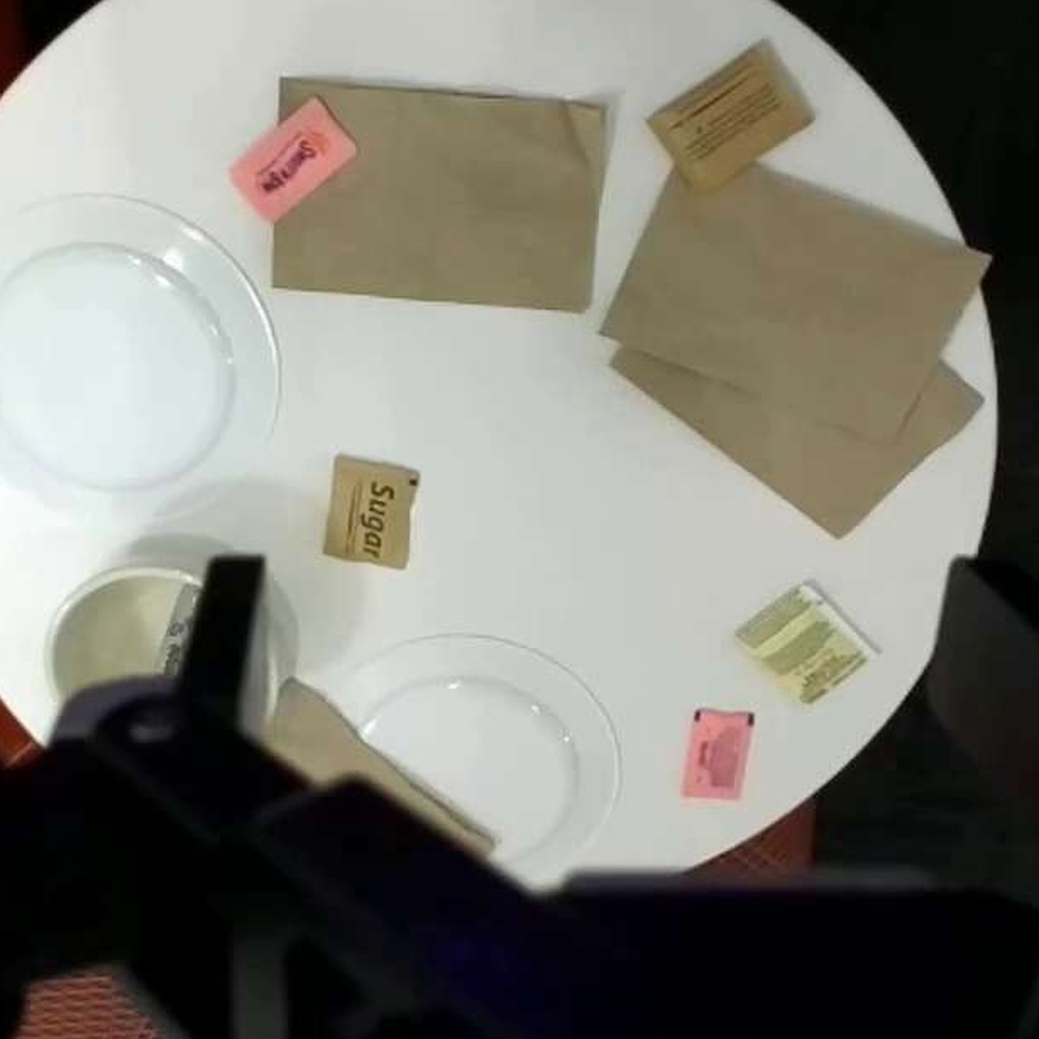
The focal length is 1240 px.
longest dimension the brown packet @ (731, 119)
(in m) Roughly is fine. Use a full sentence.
Taking its longest dimension, the brown packet @ (731, 119) measures about 0.07 m.
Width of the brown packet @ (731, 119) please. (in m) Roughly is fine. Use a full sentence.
For the brown packet @ (731, 119), the width is 0.05 m.
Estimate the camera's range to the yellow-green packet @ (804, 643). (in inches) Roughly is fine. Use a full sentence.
Seen from the camera, the yellow-green packet @ (804, 643) lies at a depth of 28 in.
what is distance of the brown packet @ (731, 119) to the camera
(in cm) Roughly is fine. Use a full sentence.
The brown packet @ (731, 119) is at a depth of 60 cm.
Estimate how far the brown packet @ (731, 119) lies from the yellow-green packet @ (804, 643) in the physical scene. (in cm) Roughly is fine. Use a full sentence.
The vector from the yellow-green packet @ (804, 643) to the brown packet @ (731, 119) has a length of 31 cm.
